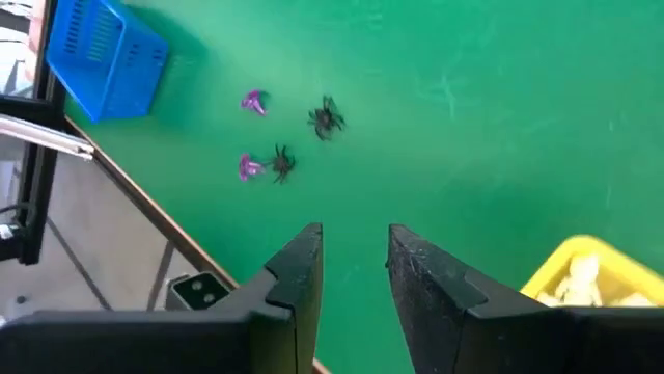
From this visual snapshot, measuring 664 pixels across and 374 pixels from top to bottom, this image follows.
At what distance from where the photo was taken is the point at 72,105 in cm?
50.4

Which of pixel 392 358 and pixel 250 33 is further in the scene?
pixel 250 33

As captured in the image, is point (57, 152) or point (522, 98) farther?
point (57, 152)

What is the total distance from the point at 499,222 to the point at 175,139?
324 millimetres

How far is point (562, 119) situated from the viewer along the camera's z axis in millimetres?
180

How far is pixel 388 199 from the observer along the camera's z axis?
236 millimetres

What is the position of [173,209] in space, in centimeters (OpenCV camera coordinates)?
(-17.3, 2.7, 37.1)

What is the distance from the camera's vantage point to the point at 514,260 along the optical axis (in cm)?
19.5

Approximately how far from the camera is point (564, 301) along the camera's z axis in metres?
0.171

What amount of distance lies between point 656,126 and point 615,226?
52 mm

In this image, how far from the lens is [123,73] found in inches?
12.99

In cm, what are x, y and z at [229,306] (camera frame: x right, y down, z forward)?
(-1.7, 2.1, 5.8)

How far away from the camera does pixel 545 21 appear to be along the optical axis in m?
0.182

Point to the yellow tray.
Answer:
(561, 267)

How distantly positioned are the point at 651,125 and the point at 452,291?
0.170 meters

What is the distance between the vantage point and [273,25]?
0.938 feet

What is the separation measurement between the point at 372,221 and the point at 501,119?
0.346 feet

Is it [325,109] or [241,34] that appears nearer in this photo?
[325,109]
